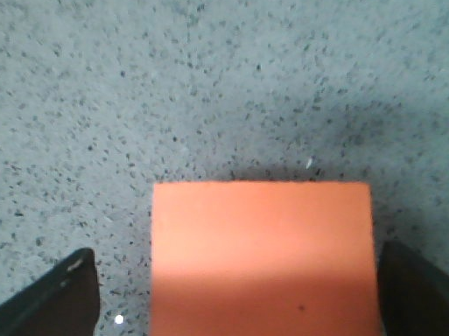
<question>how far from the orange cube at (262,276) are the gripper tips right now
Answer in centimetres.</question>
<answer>Roughly 0.5 cm</answer>
